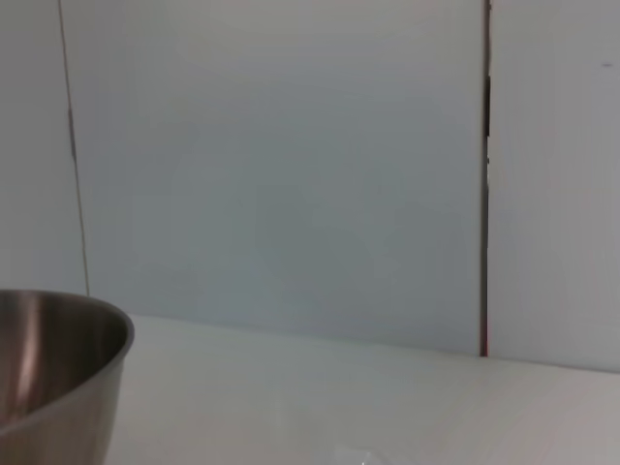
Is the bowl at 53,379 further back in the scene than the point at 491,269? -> no
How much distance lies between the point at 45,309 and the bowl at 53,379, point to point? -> Looks like 37 millimeters.
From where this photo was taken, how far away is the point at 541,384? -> Roughly 408 millimeters.
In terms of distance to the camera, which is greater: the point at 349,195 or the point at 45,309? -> The point at 349,195 is farther.
